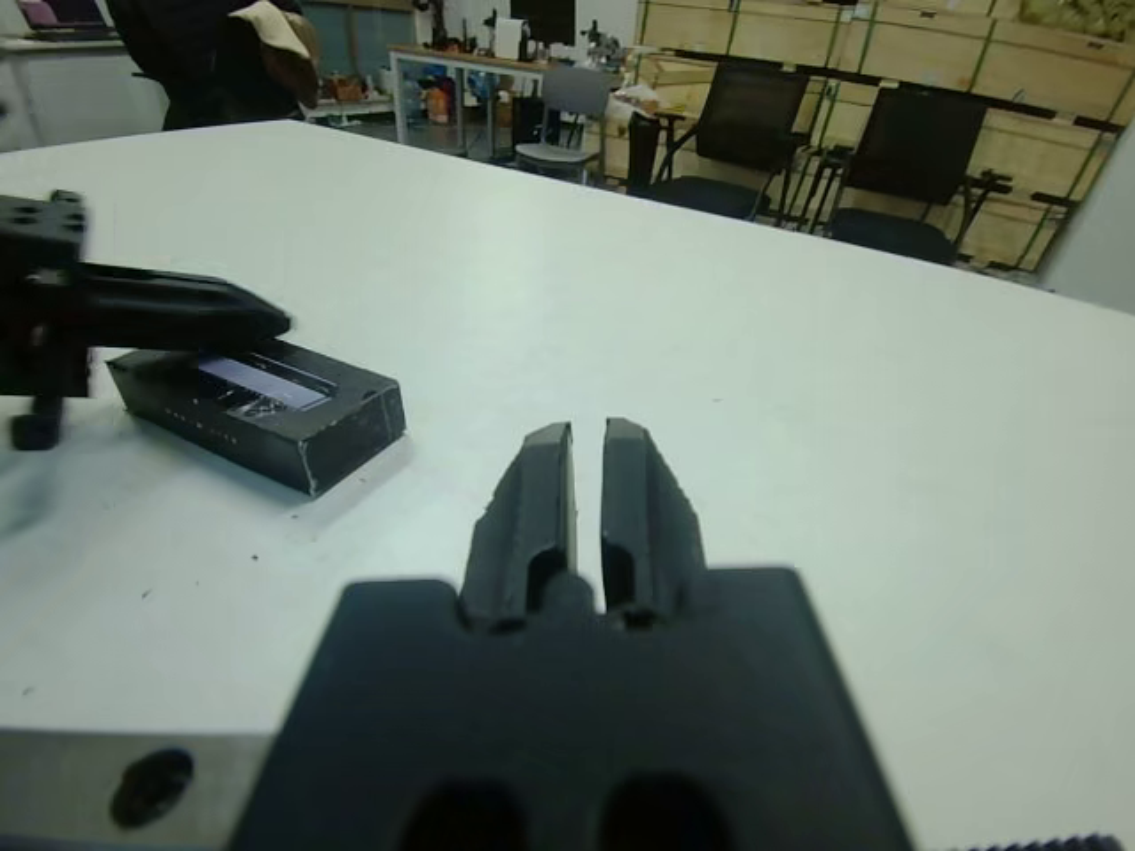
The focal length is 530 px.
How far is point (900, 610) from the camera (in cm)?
18.9
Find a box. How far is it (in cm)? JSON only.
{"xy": [286, 410], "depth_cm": 20.4}
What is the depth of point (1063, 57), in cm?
179.9
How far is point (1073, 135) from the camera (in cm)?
187.4
